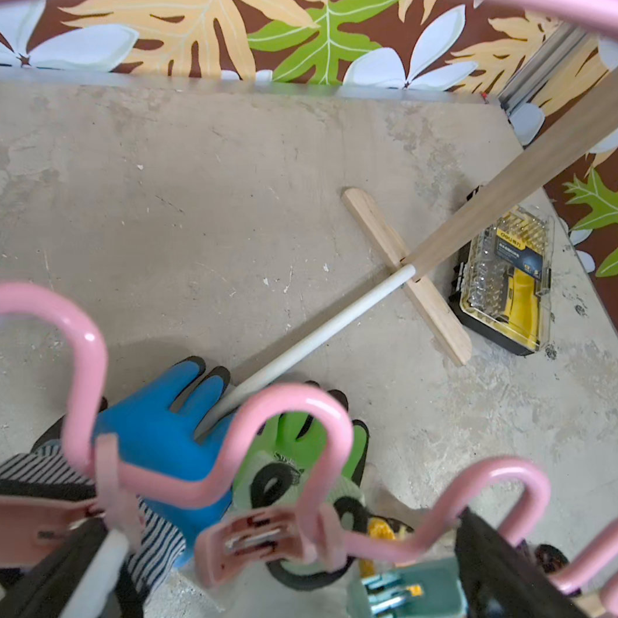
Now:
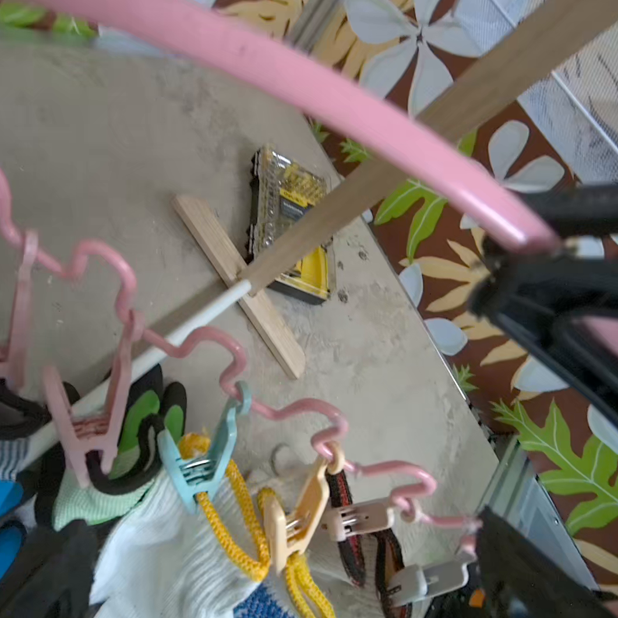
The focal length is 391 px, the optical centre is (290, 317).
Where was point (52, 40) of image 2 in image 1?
[307, 91]
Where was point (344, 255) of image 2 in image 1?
[558, 307]
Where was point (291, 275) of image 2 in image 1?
[498, 319]
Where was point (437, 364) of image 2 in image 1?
out of view
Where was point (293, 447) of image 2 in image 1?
[477, 499]
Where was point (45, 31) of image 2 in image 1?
[303, 85]
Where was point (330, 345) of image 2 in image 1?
[530, 402]
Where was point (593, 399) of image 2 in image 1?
moved
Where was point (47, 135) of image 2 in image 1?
[297, 170]
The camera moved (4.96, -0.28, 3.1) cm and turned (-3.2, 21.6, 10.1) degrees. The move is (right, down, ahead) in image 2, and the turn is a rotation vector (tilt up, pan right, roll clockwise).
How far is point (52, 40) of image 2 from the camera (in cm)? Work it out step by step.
Same point in image 1: (307, 91)
Lens distortion: small, but non-square pixels can throw off triangulation
Depth by eye ≈ 43.3 cm
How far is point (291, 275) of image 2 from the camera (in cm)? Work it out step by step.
Same point in image 1: (498, 319)
Lens distortion: small
Corrected for the turn = (498, 319) rotated by (3.2, -21.6, -10.1) degrees = (331, 278)
Disparity in x = 331 - 291 = 40 px
Pixels from centre = 331 - 290 = 41 px
Depth = (focal length · move right - pixels from centre · move ahead) / disparity = (391 · 4.96 - 41 · 3.1) / 40 = (1939.36 - 127.1) / 40 = 1812.26 / 40 = 45.3 cm
